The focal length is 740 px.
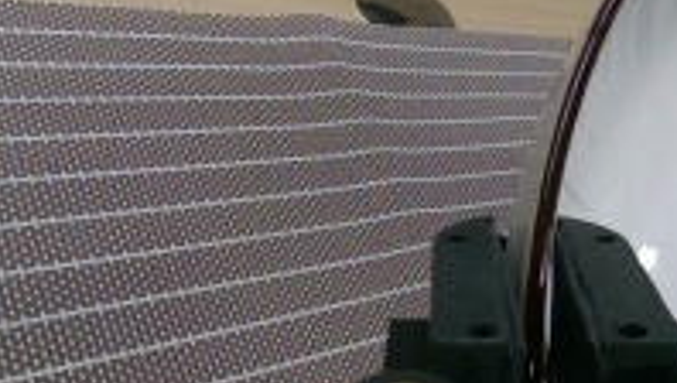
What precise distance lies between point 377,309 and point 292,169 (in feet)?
0.172

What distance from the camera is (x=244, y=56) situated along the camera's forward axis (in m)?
0.260

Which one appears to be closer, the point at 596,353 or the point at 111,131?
the point at 596,353

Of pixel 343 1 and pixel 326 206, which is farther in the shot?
pixel 343 1

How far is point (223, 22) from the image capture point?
0.266 meters

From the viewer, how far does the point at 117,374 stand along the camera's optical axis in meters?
0.178

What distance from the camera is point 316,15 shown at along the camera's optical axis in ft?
0.948

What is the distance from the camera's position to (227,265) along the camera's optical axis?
0.679 feet

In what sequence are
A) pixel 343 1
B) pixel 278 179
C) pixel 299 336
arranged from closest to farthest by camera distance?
pixel 299 336 → pixel 278 179 → pixel 343 1

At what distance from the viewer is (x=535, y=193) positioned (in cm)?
9.4

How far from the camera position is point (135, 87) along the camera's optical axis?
23.3cm

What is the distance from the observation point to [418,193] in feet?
0.833

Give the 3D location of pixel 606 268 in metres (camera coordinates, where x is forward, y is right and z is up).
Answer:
(0.088, 0.033, -0.010)

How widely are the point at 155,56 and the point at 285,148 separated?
0.048 metres

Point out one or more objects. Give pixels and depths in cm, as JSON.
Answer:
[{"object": "mat", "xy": [87, 247], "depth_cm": 19.5}]

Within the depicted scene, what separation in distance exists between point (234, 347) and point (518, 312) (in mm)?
118

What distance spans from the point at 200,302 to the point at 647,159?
0.116 meters

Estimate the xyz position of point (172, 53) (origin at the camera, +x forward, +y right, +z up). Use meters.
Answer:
(0.247, -0.050, 0.043)
